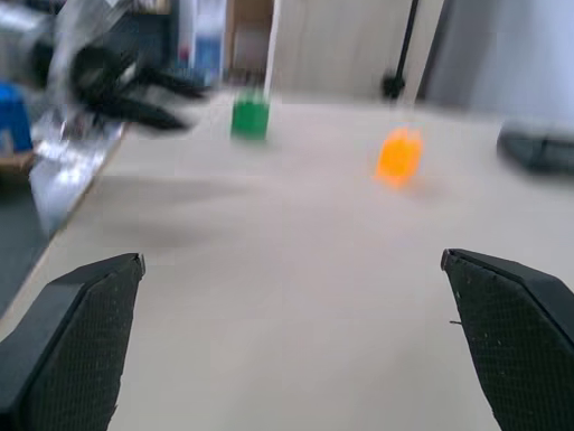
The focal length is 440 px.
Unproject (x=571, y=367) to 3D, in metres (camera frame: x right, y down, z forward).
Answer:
(0.041, 0.022, 0.063)

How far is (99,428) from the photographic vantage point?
0.240 ft

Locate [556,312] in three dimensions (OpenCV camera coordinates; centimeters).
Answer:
(4.2, 1.5, 6.9)

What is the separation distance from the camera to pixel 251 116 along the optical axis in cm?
50.6

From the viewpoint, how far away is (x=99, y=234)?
12.02 inches

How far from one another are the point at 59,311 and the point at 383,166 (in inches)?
16.80

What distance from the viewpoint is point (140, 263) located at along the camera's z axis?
0.099 meters

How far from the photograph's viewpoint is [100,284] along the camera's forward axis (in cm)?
7.7

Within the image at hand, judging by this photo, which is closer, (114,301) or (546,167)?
(114,301)

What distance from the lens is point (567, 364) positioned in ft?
0.208

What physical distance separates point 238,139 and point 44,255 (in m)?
0.275

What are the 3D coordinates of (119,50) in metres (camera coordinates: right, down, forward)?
(-0.125, -0.123, 0.325)

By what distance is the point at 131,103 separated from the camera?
346mm

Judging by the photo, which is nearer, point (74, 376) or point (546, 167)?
point (74, 376)

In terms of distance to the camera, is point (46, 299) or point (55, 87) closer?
point (46, 299)

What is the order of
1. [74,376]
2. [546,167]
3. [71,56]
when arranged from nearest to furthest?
[74,376] < [71,56] < [546,167]

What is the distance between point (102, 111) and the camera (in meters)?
0.341

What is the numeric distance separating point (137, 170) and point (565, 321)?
14.83 inches

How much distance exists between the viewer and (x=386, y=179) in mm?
464

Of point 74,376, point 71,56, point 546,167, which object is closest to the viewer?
point 74,376

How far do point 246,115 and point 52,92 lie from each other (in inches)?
8.94

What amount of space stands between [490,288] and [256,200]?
303 mm

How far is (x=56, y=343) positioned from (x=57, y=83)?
30.9cm
